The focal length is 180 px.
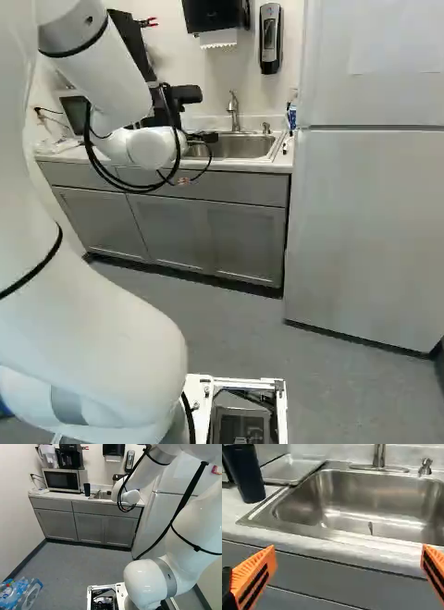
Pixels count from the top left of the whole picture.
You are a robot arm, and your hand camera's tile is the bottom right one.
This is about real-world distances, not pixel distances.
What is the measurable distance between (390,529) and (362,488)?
0.22m

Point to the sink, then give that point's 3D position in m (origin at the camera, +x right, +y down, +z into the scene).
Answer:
(364, 541), at (0.072, 0.032, 0.413)

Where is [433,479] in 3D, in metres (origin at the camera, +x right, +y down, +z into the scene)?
(0.390, -0.182, 0.672)

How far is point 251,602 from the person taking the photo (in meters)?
0.15

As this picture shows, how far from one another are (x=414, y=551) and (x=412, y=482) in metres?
0.44

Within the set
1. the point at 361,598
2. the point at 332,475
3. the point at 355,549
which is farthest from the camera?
the point at 332,475

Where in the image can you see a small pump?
[425,467]

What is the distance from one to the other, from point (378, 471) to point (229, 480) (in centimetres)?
56.7

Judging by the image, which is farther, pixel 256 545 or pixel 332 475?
pixel 332 475

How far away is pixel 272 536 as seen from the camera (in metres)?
0.45

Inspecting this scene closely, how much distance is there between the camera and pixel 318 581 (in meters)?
0.49

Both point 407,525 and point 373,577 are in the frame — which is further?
point 407,525

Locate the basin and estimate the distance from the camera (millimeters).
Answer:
[359, 497], 827 millimeters

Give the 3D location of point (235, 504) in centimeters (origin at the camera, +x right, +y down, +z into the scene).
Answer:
(-29.9, -7.1, 58.8)

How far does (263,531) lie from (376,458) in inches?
22.04

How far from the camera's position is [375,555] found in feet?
1.25

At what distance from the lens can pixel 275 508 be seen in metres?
0.56

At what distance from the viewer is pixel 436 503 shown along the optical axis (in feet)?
2.14

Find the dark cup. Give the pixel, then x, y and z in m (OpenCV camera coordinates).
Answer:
[245,475], at (-0.248, -0.146, 0.533)

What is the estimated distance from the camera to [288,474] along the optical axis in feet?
2.44

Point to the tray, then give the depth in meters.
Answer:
(292, 469), 0.797 meters

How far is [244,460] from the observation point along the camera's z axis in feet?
1.67
